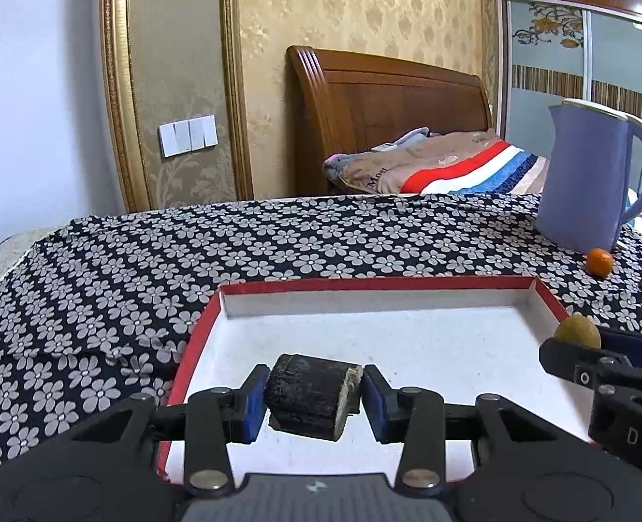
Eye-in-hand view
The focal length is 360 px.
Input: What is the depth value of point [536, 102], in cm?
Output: 274.8 centimeters
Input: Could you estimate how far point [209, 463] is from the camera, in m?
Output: 0.062 meters
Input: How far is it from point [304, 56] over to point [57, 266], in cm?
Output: 102.9 centimeters
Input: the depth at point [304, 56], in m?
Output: 1.110 meters
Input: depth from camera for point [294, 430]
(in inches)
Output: 5.1 inches
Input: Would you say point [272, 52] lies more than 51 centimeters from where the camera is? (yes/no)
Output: yes
